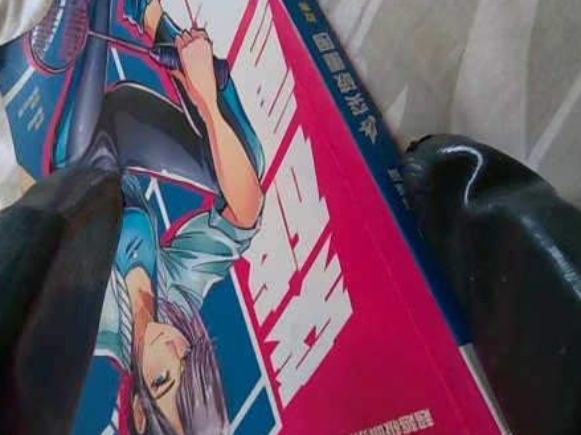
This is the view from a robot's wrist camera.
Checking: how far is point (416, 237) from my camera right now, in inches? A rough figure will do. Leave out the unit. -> 4
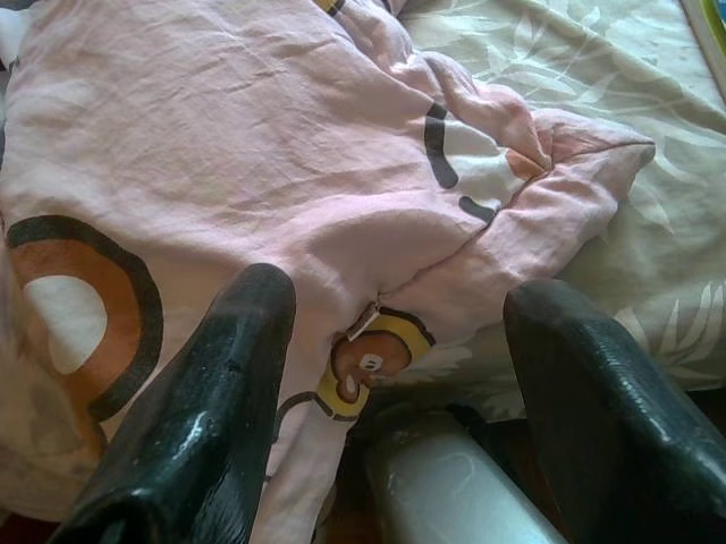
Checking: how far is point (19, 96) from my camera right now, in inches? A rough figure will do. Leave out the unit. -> 8
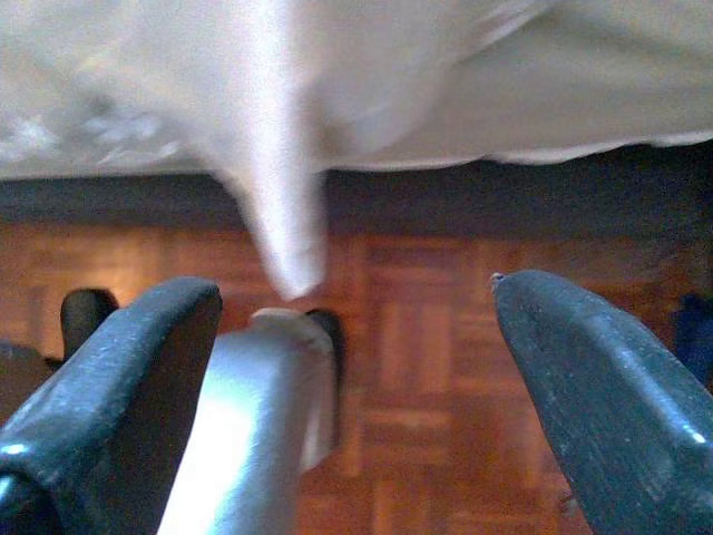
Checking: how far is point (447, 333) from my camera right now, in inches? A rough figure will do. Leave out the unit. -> 26
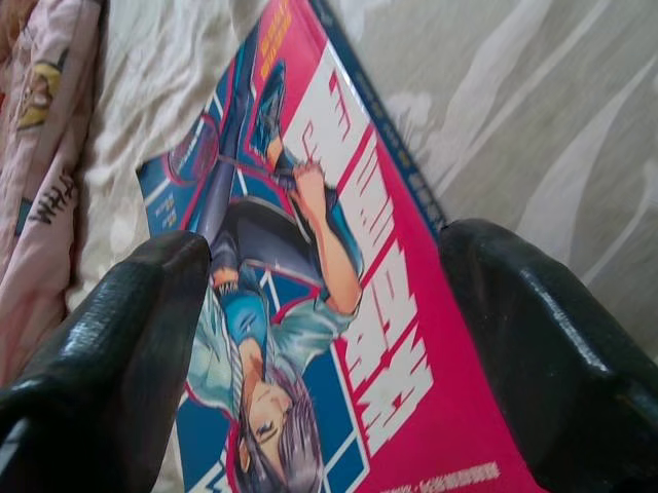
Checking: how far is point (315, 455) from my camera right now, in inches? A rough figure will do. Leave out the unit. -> 5
